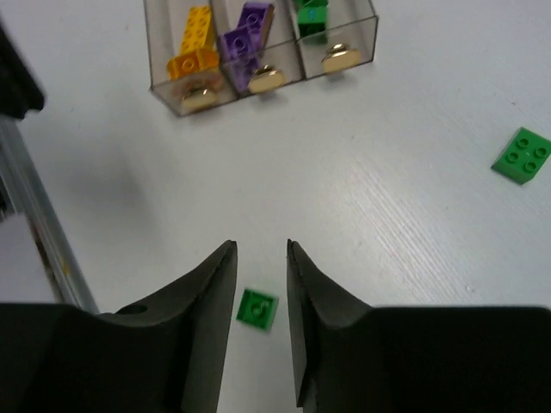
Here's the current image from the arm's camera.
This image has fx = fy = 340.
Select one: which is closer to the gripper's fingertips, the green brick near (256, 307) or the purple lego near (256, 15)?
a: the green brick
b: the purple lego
a: the green brick

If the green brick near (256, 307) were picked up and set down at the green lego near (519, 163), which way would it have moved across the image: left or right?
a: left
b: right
b: right

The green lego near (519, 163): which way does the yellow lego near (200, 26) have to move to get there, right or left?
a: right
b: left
a: right

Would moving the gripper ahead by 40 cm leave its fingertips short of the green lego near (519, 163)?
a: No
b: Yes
a: No

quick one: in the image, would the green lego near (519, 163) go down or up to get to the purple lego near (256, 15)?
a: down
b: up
b: up

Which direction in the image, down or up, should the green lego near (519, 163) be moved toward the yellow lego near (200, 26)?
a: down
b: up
b: up

